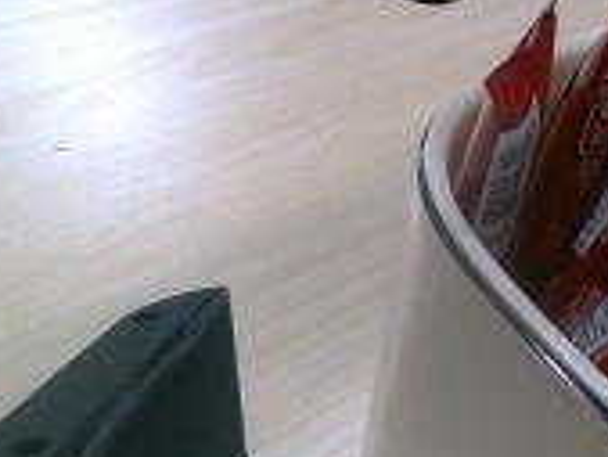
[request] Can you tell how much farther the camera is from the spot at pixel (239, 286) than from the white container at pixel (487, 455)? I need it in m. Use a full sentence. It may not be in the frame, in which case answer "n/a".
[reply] The camera's distance to the spot at pixel (239, 286) is greater than its distance to the white container at pixel (487, 455) by 0.155 m.
